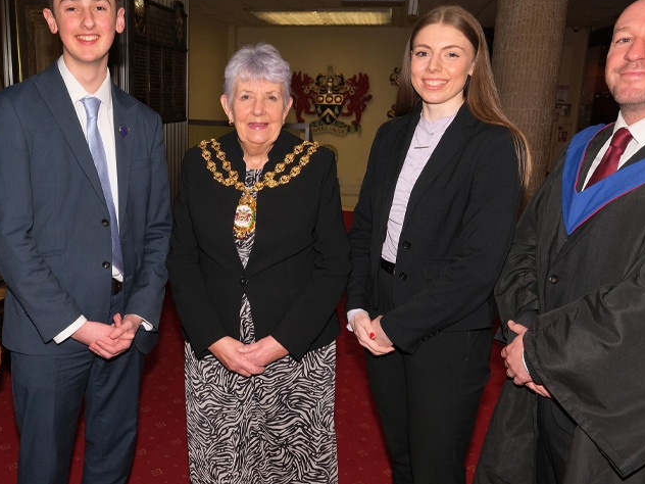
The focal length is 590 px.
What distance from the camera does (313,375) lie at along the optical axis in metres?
2.13

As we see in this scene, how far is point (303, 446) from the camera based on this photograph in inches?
84.6

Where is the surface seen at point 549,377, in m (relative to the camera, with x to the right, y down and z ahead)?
(0.62, 0.37, 1.70)

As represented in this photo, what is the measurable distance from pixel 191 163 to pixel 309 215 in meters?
0.47

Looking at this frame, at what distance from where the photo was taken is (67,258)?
6.03 feet

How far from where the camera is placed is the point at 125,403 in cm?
210

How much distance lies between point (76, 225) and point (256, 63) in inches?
31.5

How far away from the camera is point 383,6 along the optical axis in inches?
406

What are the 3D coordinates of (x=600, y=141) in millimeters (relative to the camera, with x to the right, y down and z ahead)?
(867, -316, 1949)

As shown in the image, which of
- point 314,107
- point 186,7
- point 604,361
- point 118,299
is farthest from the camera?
point 314,107

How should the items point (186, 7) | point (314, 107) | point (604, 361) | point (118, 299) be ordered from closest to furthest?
point (604, 361) < point (118, 299) < point (186, 7) < point (314, 107)

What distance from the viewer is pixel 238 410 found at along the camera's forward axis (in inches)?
82.4

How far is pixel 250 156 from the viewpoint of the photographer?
210 cm

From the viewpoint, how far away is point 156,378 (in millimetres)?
3843

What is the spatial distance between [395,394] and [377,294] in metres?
0.37

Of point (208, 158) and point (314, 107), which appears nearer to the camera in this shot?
point (208, 158)

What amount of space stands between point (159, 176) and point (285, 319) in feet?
2.26

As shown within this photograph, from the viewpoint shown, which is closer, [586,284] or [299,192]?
[586,284]

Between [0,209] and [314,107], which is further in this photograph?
[314,107]

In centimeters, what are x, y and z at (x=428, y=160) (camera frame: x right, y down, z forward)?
(34, -26, 196)

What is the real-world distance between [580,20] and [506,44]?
31.4 ft

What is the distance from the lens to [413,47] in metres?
1.99

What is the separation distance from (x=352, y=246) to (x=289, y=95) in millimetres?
611
